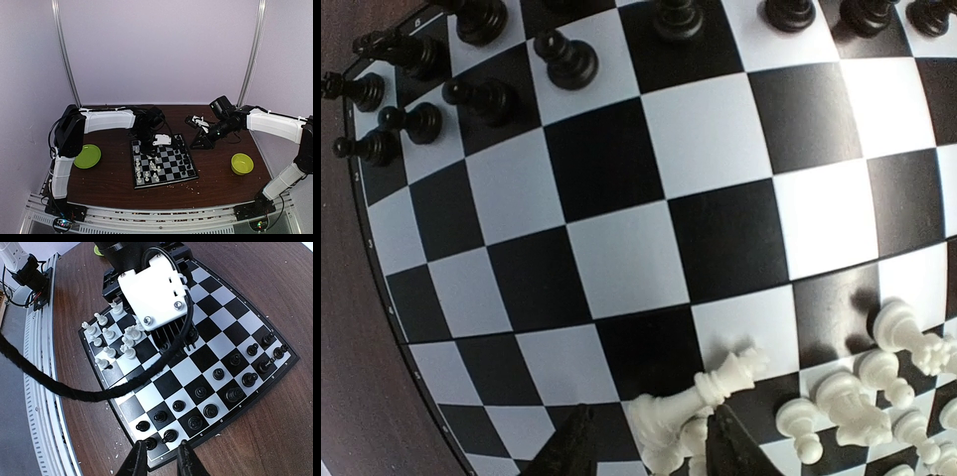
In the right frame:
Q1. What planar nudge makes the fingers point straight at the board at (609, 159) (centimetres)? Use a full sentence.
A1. Depth aside, aligning with the board at (609, 159) needs a move of 1.3 cm left and 7.1 cm up.

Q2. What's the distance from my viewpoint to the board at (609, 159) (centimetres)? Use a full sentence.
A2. The board at (609, 159) lies at roughly 9.5 cm from the camera.

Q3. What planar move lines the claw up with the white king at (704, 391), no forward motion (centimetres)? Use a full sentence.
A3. The alignment correction needed for the white king at (704, 391) in the gripper's own frame is 1.6 cm right and 0.5 cm up.

